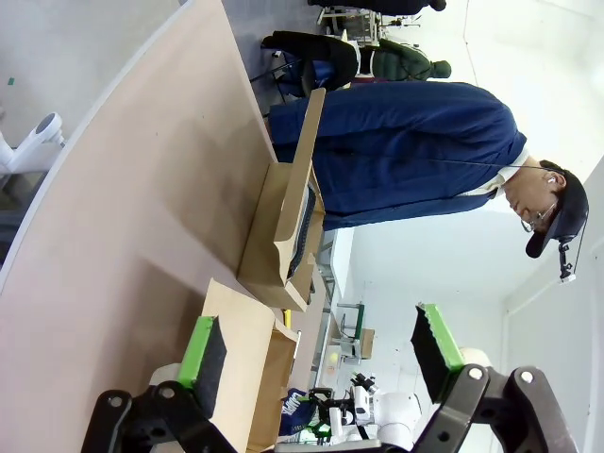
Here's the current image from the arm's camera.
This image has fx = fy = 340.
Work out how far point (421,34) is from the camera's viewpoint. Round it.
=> I'd say 120 inches.
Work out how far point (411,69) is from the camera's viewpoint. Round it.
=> I'd say 102 inches.
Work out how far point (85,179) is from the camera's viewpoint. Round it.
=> I'd say 10 inches.
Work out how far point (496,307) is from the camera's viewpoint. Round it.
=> I'd say 140 inches.
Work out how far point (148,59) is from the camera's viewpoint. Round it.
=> I'd say 12 inches.
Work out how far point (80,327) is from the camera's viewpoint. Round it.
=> I'd say 10 inches.
